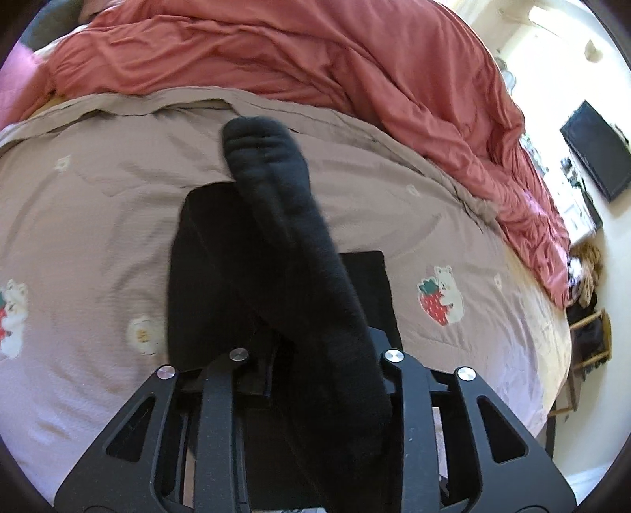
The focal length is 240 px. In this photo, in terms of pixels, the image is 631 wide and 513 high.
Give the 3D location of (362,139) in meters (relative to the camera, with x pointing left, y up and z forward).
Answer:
(-0.083, 0.199, 0.393)

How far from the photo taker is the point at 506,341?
32.9 cm

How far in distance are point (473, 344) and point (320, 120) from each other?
1.444ft

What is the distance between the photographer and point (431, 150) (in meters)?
0.43

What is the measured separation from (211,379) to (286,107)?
1.334 ft

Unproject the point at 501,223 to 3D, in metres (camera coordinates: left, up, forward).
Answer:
(-0.520, 0.080, 0.528)

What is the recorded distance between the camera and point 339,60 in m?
0.35

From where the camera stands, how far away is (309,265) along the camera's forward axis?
0.263 ft

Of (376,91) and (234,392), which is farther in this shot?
(376,91)

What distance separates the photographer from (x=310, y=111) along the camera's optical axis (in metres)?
0.37

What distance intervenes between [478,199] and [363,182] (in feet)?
1.12

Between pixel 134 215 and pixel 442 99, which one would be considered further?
pixel 442 99

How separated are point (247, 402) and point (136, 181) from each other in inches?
10.81

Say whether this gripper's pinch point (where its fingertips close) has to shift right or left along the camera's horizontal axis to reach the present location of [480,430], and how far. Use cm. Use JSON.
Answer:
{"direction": "right", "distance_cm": 4.3}

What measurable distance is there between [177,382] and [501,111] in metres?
0.80

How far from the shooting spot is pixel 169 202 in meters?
0.23

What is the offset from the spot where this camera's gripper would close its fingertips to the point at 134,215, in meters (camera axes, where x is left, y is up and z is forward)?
(0.191, 0.073, 0.073)

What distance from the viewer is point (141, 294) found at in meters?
0.18

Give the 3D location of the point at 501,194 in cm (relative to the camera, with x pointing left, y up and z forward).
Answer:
(-49.7, 15.4, 49.4)

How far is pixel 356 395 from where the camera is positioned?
6.1cm

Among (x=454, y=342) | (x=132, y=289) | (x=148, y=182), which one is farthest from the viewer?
(x=454, y=342)

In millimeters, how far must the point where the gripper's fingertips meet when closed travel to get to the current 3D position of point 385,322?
131

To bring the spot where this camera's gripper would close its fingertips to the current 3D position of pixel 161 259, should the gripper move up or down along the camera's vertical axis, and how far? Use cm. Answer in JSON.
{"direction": "up", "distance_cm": 2.8}

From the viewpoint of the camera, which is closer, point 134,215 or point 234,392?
point 234,392

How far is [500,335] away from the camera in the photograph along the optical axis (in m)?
0.33

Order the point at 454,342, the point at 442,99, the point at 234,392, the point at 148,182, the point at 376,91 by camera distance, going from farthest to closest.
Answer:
the point at 442,99, the point at 376,91, the point at 454,342, the point at 148,182, the point at 234,392

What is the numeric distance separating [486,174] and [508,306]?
31.9cm
